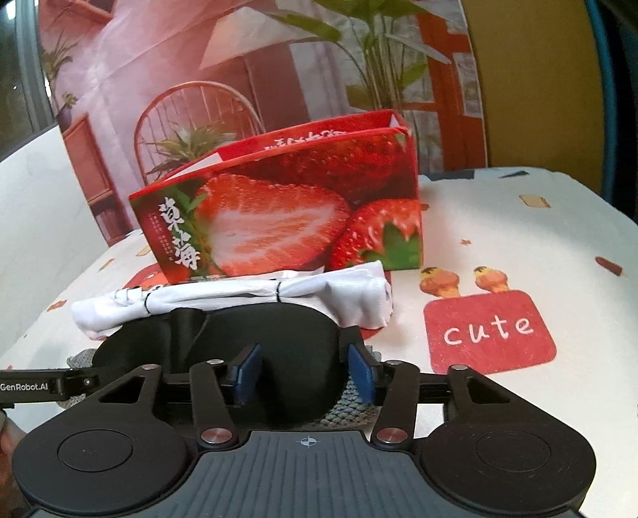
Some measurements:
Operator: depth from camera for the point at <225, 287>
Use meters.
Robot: 0.229
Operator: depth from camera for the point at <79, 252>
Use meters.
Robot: 1.012
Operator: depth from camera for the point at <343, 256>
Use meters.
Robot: 0.277
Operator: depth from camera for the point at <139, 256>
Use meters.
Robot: 0.507
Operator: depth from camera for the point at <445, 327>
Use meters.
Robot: 0.201
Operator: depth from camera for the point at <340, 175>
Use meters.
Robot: 0.231
